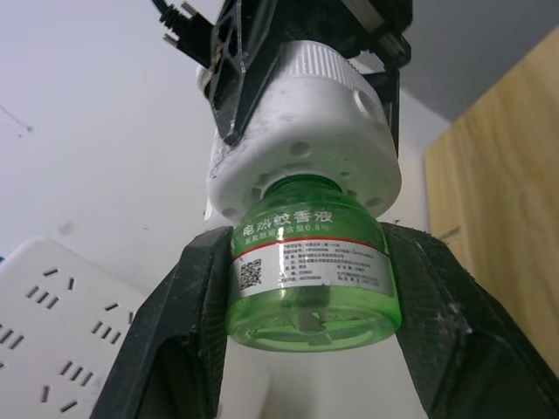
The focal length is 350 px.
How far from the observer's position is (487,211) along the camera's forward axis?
39.7 cm

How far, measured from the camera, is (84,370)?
159mm

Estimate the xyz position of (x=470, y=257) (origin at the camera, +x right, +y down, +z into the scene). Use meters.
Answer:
(0.214, 0.055, 0.388)

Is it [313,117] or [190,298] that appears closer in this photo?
[190,298]

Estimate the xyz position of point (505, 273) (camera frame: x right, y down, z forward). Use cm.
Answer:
(21.8, 6.4, 33.4)

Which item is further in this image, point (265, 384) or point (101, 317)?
point (265, 384)

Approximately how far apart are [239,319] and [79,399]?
13.1 centimetres

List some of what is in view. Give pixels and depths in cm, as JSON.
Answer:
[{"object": "green bottle", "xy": [309, 266], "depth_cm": 7.0}]

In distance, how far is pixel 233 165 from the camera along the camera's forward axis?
0.092 metres

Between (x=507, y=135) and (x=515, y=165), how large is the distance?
0.187 ft

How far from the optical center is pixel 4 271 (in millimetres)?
168

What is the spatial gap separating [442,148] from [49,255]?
0.558 meters

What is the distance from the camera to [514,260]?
33.1 centimetres

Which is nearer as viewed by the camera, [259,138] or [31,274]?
[259,138]

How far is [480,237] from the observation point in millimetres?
388

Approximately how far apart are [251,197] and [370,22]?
83 mm

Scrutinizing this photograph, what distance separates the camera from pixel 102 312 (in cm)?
17.7

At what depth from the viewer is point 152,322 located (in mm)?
61
